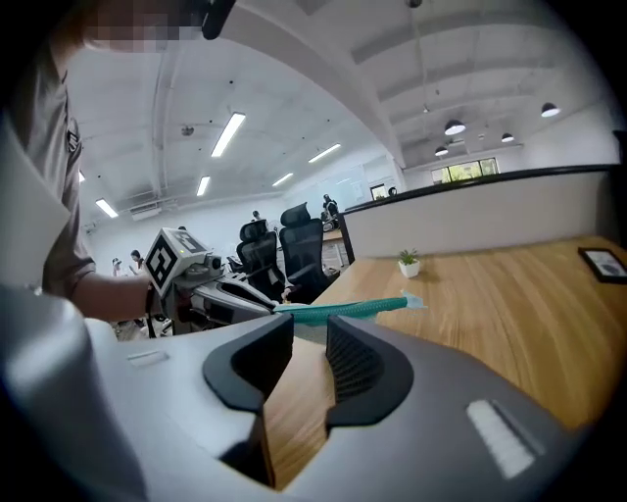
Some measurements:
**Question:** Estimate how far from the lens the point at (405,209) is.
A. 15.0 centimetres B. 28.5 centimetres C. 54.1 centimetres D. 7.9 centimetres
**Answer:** C

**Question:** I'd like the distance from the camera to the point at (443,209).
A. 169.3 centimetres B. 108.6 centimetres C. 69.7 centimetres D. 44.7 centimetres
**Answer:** D

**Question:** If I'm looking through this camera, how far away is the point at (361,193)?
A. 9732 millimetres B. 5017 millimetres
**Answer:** B

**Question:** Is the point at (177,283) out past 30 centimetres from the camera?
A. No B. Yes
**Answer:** A

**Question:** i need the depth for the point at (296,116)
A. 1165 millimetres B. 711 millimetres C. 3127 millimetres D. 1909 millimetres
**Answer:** C

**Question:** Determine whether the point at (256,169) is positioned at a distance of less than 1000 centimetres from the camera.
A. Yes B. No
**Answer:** A

